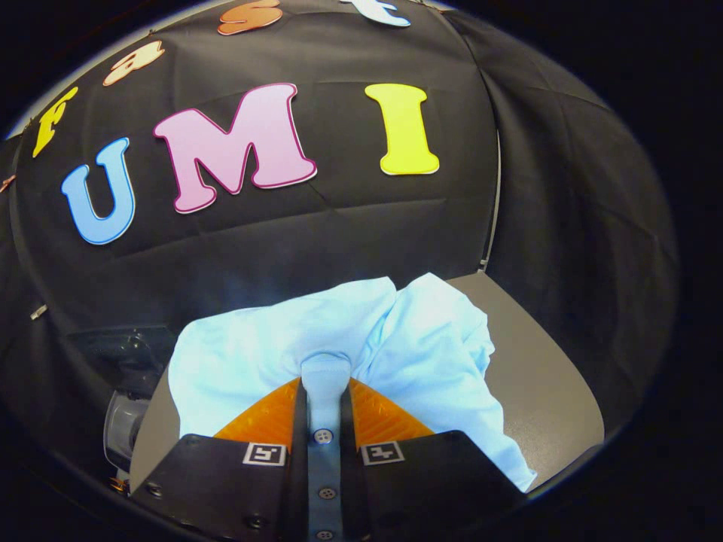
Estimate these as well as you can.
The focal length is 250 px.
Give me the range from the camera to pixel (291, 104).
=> 39.7 cm.
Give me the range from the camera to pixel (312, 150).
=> 46.3 cm.
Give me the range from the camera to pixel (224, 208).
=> 47.6 cm.
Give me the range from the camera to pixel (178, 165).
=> 39.4 cm.
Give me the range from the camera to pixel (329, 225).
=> 55.9 cm.
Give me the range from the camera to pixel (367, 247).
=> 60.7 cm.
